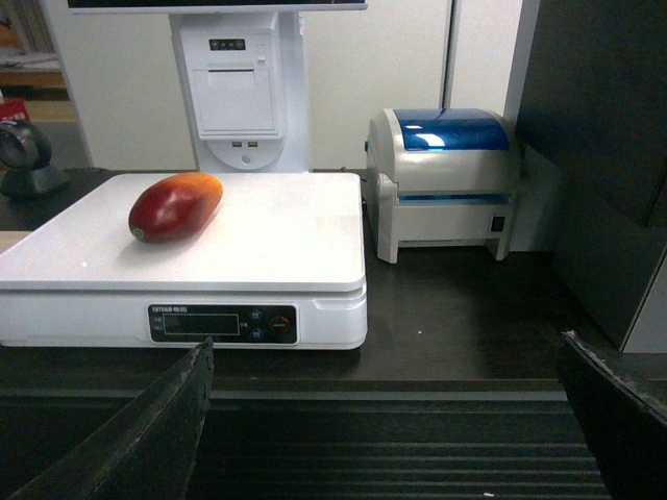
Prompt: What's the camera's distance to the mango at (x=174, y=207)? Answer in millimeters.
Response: Approximately 390mm.

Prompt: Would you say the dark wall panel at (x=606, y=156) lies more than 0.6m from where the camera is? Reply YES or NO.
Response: NO.

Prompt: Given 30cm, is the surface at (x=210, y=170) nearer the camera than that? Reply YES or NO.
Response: NO.

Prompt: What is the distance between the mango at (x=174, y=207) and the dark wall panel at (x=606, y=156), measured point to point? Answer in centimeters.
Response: Looks like 36.7cm.

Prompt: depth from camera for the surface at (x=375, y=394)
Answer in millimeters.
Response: Looks like 385mm.

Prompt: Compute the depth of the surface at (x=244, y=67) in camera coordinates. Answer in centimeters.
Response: The depth is 56.8cm.

